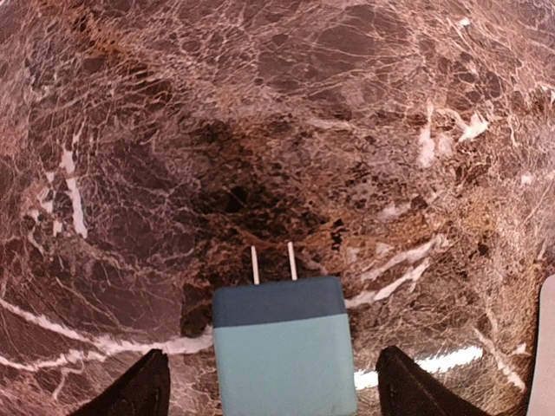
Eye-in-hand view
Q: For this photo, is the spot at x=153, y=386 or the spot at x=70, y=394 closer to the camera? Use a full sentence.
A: For the spot at x=153, y=386 versus the spot at x=70, y=394, closer to the camera is the spot at x=153, y=386.
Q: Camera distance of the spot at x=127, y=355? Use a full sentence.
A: From where the picture was taken, the spot at x=127, y=355 is about 0.111 m away.
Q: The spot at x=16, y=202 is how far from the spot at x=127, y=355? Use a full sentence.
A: A straight line from the spot at x=127, y=355 to the spot at x=16, y=202 would be 0.091 m long.
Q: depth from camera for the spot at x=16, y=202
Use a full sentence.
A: The spot at x=16, y=202 appears at a camera distance of 0.109 m.
